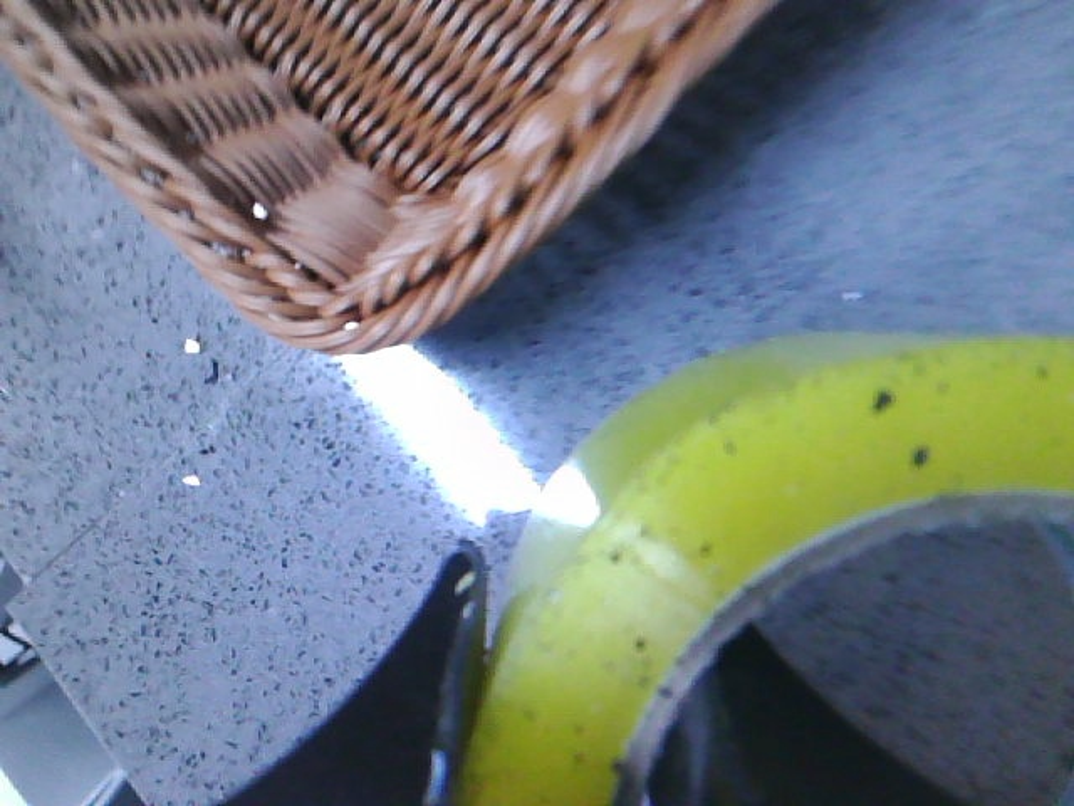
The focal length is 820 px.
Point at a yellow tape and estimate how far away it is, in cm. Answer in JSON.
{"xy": [784, 445], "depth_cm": 6.7}
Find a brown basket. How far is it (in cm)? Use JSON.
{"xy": [348, 160], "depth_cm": 22.2}
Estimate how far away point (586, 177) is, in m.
0.16
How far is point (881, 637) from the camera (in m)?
0.17
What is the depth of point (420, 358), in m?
0.23
